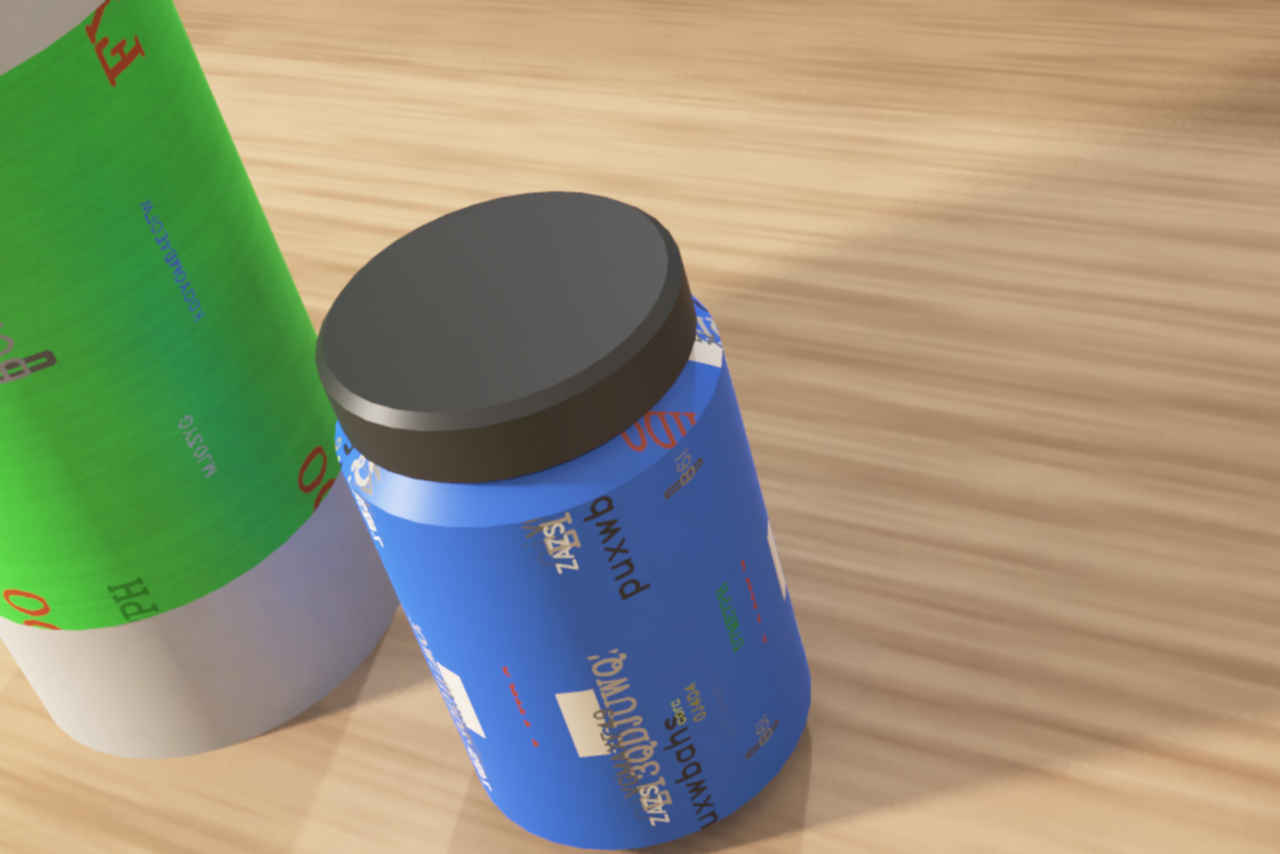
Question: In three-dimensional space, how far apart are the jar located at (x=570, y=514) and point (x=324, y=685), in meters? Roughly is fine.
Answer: About 0.13 m, straight-line.

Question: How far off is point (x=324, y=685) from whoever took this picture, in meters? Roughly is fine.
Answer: About 0.42 m from the camera.

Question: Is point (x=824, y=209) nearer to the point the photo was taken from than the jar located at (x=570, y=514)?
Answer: nope

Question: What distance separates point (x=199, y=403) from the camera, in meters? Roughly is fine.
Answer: About 0.37 m.

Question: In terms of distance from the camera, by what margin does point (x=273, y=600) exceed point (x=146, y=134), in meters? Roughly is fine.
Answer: 0.05 m behind.

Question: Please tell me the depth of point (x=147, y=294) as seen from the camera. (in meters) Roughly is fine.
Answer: Somewhere near 0.36 m.

